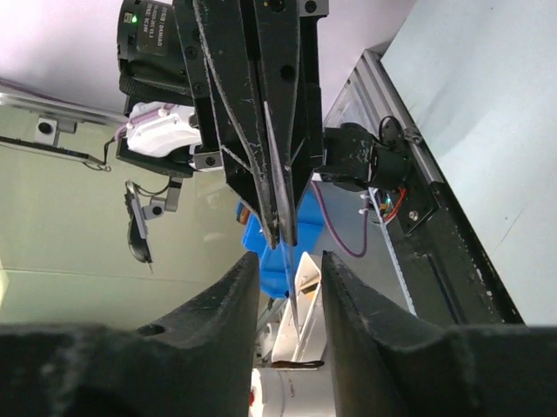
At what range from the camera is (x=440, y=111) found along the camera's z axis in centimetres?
53.4

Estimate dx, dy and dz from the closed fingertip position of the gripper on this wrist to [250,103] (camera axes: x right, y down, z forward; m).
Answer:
(-0.018, -0.067, 0.029)

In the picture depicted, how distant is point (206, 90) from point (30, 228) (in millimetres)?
1154

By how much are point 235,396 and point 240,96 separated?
13.9 cm

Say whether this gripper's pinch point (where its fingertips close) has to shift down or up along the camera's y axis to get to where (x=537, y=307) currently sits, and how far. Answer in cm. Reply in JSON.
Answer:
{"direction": "down", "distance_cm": 8.2}

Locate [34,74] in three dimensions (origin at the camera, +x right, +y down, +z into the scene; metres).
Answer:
(-0.470, -0.259, 0.732)

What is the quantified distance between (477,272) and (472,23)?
337 mm

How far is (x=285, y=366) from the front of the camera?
2.124 feet

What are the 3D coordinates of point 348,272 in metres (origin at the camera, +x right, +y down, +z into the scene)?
(0.021, 0.019, 0.113)

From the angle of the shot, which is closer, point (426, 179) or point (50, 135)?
point (426, 179)

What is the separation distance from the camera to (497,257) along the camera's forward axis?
1.357ft

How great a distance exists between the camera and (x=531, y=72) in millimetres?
407

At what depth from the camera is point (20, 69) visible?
72.1 centimetres

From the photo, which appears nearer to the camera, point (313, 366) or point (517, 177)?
point (517, 177)

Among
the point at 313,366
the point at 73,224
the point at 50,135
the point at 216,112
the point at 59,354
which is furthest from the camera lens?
the point at 73,224

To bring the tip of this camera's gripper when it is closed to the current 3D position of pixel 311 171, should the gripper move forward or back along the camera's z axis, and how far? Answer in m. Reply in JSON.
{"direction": "forward", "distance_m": 0.074}

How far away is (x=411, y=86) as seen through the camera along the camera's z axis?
1.987 feet

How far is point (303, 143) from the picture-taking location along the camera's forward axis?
0.220m

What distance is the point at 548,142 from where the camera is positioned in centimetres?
37.7

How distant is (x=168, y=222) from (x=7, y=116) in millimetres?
645

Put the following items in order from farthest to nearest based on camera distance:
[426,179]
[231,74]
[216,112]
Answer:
[426,179], [216,112], [231,74]

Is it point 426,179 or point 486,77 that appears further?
point 426,179

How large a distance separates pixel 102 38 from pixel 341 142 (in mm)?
493

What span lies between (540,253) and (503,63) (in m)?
0.234

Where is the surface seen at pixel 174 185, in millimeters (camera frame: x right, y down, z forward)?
(-262, -58, 957)

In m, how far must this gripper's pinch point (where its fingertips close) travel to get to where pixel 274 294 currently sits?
0.729

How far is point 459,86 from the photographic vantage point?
1.655 feet
